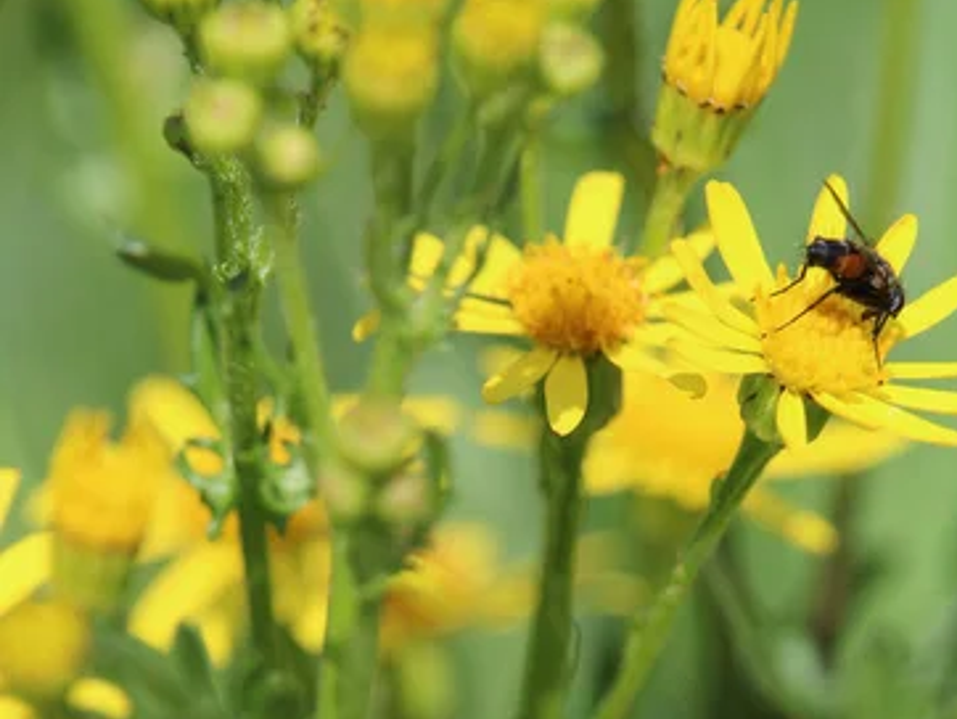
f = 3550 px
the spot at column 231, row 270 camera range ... 16.7 cm
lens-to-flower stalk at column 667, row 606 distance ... 17.5 cm
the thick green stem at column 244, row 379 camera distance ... 16.6 cm
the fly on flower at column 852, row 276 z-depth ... 18.3 cm
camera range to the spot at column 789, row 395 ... 17.2 cm
